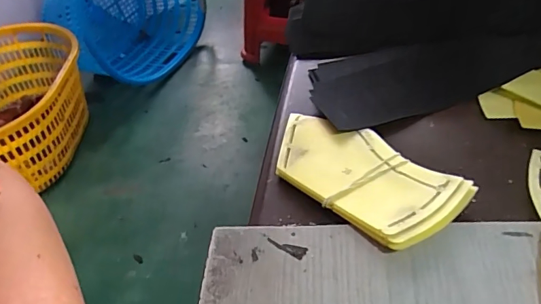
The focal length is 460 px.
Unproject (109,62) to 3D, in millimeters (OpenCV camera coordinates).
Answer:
(-580, -321, 1652)

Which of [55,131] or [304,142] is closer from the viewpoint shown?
[304,142]

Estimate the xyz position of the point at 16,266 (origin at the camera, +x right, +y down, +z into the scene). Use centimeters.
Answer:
(-13.9, 6.3, 25.1)

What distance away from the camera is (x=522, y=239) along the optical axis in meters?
0.28

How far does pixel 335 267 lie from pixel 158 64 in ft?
5.59

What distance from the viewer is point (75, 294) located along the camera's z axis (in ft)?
0.84

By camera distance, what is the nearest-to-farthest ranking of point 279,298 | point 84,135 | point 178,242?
point 279,298, point 178,242, point 84,135

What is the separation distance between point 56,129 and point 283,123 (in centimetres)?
117.4

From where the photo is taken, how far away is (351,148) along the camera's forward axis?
347 millimetres

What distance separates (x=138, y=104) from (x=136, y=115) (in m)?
0.10

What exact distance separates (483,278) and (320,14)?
1.081ft

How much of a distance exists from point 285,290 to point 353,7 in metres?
0.34

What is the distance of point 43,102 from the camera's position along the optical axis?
4.495 feet

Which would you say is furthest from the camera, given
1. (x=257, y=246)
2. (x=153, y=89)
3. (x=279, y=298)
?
(x=153, y=89)

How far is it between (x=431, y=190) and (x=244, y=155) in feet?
3.71

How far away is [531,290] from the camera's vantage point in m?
0.26

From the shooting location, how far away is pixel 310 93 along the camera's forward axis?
400 mm

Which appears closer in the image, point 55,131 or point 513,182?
point 513,182

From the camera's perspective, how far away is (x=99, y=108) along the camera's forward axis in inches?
67.84

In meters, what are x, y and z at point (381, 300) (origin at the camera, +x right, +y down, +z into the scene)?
(0.063, 0.085, 0.262)

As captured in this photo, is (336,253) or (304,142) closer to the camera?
(336,253)

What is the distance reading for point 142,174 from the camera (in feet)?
4.73

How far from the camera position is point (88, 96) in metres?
1.75
